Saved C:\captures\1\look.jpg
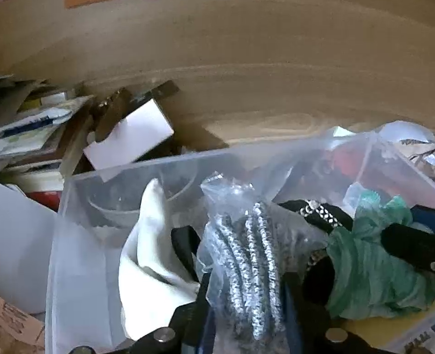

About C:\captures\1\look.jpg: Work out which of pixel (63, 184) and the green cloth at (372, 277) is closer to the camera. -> green cloth at (372, 277)
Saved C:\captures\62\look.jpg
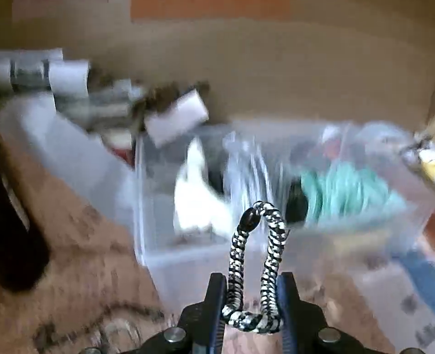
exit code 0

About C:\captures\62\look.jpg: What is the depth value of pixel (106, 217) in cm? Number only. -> 22.5
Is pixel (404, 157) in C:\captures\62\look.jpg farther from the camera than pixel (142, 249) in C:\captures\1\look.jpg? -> yes
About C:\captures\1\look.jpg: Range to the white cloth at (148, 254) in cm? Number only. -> 13.8
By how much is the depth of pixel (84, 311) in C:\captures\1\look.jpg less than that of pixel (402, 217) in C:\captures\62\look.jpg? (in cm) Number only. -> 7.0
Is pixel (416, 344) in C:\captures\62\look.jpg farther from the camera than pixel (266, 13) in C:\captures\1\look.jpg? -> no
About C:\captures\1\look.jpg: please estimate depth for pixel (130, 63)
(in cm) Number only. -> 24.9
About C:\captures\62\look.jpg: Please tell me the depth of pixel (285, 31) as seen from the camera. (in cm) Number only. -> 34.5
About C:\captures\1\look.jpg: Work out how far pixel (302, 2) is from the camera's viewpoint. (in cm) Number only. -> 23.7
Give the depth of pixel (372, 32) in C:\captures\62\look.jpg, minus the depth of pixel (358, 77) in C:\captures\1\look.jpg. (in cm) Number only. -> 5.4
